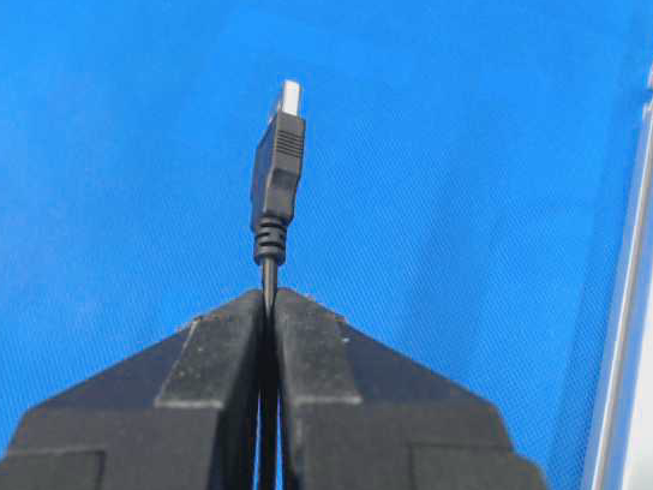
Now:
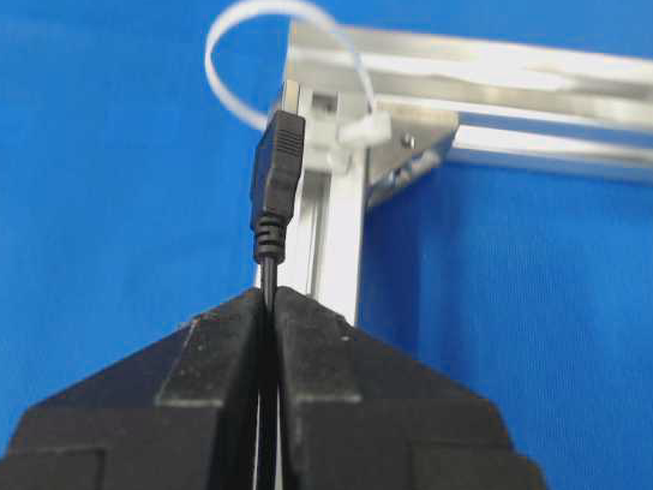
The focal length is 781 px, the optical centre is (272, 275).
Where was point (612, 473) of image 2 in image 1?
out of view
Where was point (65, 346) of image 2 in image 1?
[441, 271]
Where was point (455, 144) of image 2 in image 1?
out of view
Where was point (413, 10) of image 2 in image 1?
out of view
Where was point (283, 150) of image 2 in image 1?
moved
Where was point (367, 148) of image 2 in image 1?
out of view
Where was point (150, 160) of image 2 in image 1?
[521, 115]
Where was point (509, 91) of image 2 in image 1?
out of view
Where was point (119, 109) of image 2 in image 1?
[492, 63]
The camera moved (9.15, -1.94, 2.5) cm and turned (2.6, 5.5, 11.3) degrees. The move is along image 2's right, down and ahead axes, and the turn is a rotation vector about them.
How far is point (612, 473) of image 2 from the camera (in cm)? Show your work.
Same point in image 1: out of view, so can't triangulate
Depth ≈ 22.3 cm
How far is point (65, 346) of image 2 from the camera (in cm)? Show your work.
Same point in image 1: (441, 271)
Lens distortion: small
Without the rotation = (441, 271) rotated by (-2.6, -5.5, -11.3) degrees = (364, 281)
Parallax in x = 364 − 65 = 299 px
Pixels from centre = 364 − 272 = 92 px
Depth = (focal length × move right − pixels from centre × move ahead) / parallax = (781 × 9.15 − 92 × 2.5) / 299 = (7146.15 − 230) / 299 = 6916.15 / 299 = 23.1 cm
